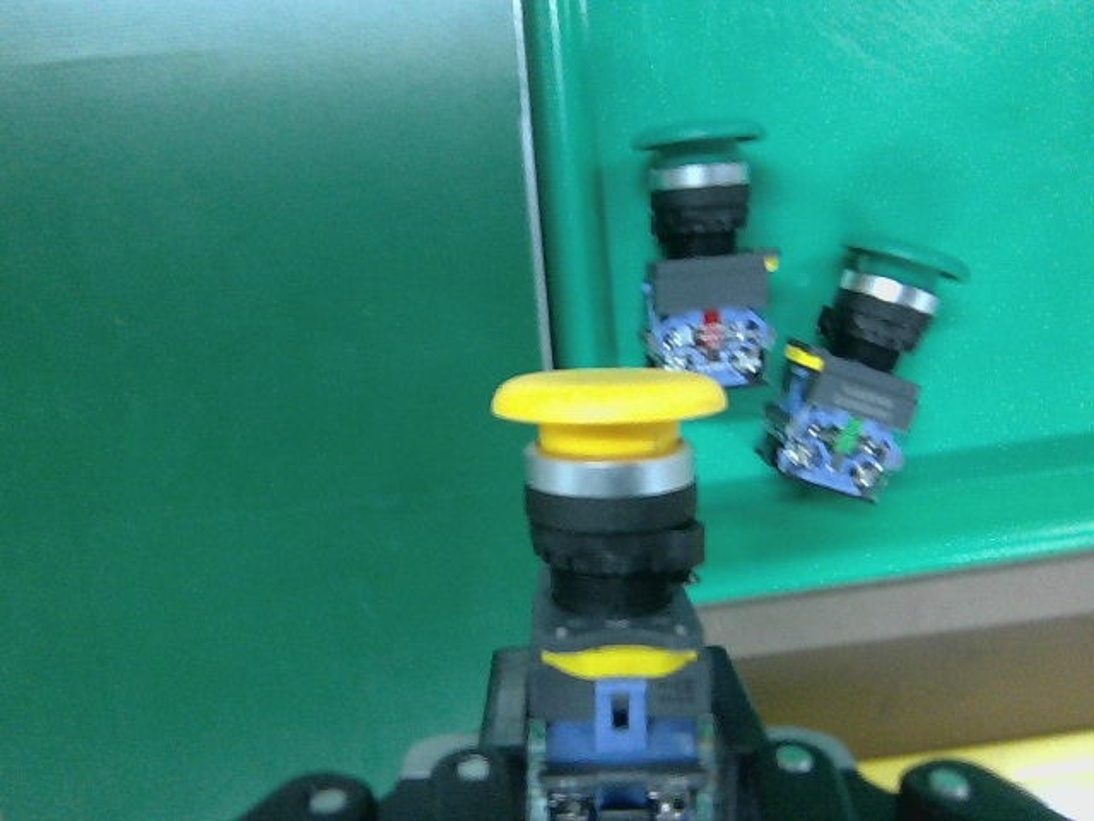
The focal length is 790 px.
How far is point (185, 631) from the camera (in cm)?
25.6
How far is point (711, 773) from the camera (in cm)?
12.0
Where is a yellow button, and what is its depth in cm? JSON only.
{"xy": [594, 414], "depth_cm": 11.7}
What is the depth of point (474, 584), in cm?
26.1
